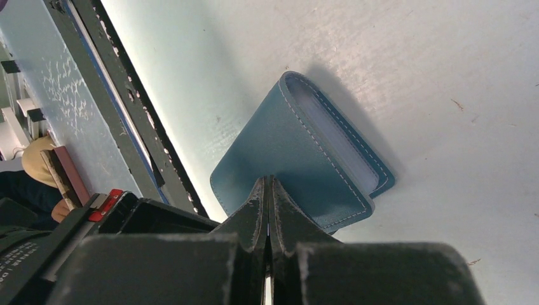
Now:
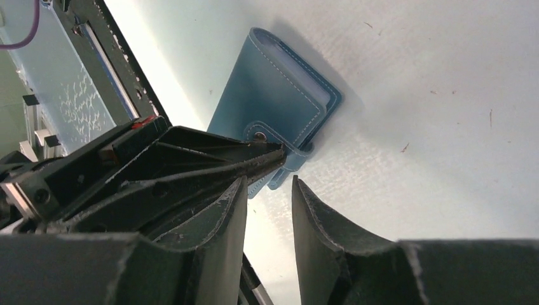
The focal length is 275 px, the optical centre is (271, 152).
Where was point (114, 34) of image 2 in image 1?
[101, 20]
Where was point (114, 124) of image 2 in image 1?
[103, 121]
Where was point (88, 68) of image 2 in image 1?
[72, 52]
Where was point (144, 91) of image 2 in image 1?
[137, 94]
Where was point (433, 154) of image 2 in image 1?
[514, 282]
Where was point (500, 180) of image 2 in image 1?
out of view
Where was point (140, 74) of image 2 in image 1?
[133, 73]
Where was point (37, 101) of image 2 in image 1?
[17, 69]
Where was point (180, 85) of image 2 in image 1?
[181, 100]
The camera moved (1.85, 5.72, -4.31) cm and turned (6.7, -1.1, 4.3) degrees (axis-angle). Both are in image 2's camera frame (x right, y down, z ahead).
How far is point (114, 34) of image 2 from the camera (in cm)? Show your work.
Same point in image 1: (101, 20)
Lens distortion: small
With the camera's turn undone = (101, 20) rotated by (-6.7, 1.1, -4.3) degrees = (108, 71)
Shift in y = 71 - 34 = 37 px
Pixels from centre = 71 - 152 = -81 px
Depth = (focal length * move down - pixels from centre * move ahead) / shift = (275 * 5.72 - (-81) * (-4.31)) / 37 = (1573 - 349.11) / 37 = 1223.89 / 37 = 33.1 cm
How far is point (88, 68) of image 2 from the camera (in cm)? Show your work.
Same point in image 1: (72, 52)
Lens distortion: small
With the camera's turn undone = (72, 52) rotated by (-6.7, 1.1, -4.3) degrees = (81, 102)
Shift in y = 102 - 68 = 34 px
Pixels from centre = 102 - 152 = -50 px
Depth = (focal length * move down - pixels from centre * move ahead) / shift = (275 * 5.72 - (-50) * (-4.31)) / 34 = (1573 - 215.5) / 34 = 1357.5 / 34 = 39.9 cm
